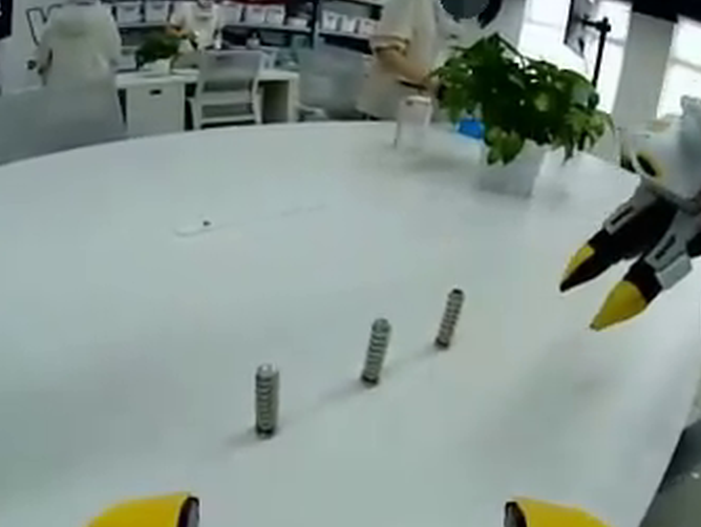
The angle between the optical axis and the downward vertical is 63°.
